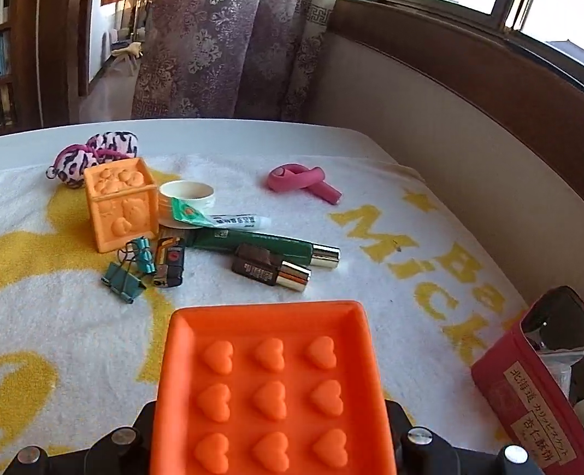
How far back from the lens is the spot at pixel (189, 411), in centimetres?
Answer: 6.9
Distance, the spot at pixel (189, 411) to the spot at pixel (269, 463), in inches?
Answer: 0.9
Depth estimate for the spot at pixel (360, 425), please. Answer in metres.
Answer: 0.067
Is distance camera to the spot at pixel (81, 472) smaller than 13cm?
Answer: yep
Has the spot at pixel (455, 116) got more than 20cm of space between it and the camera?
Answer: yep
